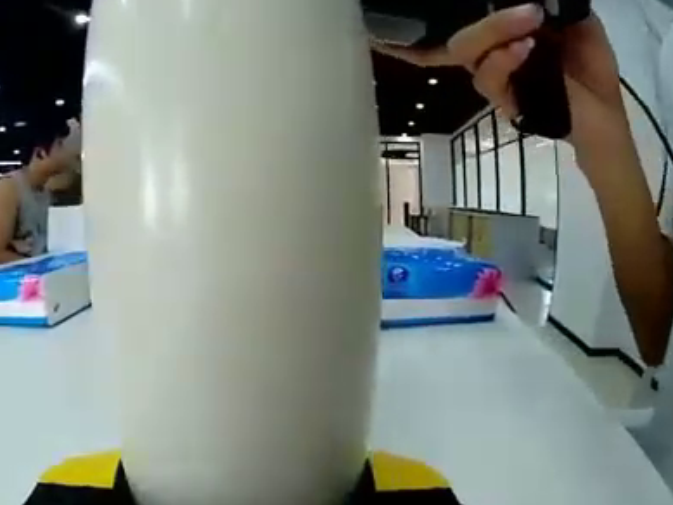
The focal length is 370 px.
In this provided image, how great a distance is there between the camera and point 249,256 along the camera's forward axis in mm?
55

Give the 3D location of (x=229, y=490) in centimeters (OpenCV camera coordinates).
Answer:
(-1.9, 4.6, 5.8)

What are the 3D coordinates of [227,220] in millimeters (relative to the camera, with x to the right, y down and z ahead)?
(-16, -5, 54)

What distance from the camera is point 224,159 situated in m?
0.053

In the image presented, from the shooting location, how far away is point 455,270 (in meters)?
0.322

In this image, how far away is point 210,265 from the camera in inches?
2.12

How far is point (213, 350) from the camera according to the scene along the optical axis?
56mm

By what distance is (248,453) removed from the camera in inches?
2.30

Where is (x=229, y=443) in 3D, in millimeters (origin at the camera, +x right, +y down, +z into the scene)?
(-18, 34, 57)

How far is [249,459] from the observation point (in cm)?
5.9

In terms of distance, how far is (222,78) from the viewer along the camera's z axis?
5.1 centimetres

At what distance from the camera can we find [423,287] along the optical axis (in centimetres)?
32.2
